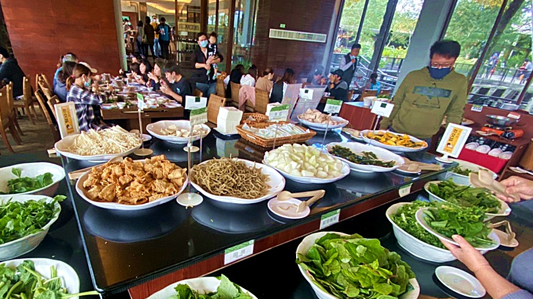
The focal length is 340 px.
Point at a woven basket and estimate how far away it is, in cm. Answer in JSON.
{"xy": [272, 140], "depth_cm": 150.3}
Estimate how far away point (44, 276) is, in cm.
79.1
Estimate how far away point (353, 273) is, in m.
0.876
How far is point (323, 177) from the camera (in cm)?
120.4
